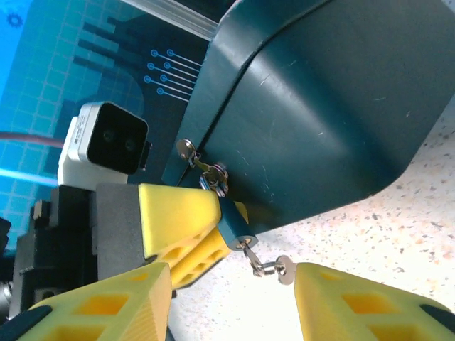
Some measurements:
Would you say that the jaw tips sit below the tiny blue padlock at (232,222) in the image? yes
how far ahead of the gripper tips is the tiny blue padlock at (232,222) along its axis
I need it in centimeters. 3.7 centimeters
